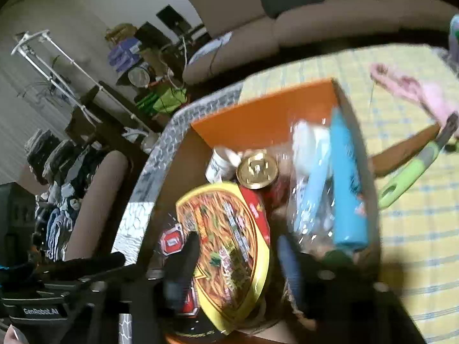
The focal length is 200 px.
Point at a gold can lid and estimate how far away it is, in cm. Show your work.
Pixel: (257, 170)
Opposite edges: (236, 175), (278, 166)
Size in the image = √((278 − 236)² + (175 − 166)²) = 43 px
Actual size ≈ 4.8 cm
Depth = focal length × actual size / size in the image = 200 × 4.8 / 43 = 22.3 cm
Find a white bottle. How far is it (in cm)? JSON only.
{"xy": [218, 165], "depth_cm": 28.8}
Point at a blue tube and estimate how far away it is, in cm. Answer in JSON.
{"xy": [347, 184], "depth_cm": 16.1}
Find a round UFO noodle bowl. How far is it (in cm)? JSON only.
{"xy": [226, 242], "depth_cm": 16.6}
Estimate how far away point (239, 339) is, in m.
0.168
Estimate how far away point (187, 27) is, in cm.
129.3
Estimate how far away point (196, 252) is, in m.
0.105
